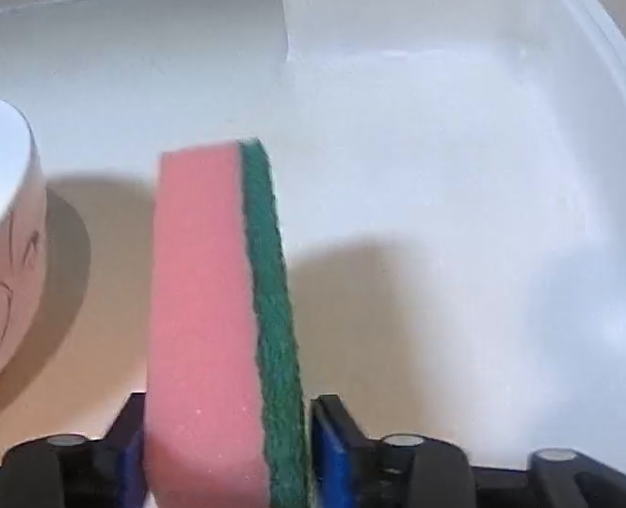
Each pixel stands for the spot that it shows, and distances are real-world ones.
A straight line from the spot at pixel <56, 481> to the spot at pixel <502, 388> would be 16.2 centimetres long.
Measured from the camera, the spot at pixel <430, 309> is 24.3 centimetres away.
Of the spot at pixel <353, 389> and the spot at pixel <355, 238>, the one in front from the camera's view is the spot at pixel <353, 389>.
From the spot at pixel <244, 215> to the spot at pixel <355, 238> it is 11.6 centimetres.
The camera's distance to the spot at pixel <56, 481> comes out to 8.2 centimetres.
Along the camera's viewing axis, the spot at pixel <244, 215> is 16.1 centimetres out.
